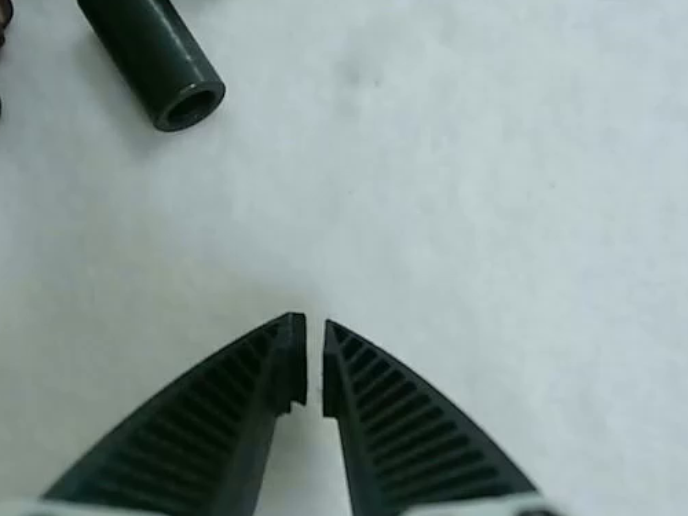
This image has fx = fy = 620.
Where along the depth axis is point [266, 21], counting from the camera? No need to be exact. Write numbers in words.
sixteen centimetres
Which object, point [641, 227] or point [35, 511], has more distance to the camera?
point [641, 227]
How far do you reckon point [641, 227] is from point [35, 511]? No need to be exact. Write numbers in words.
fifteen centimetres
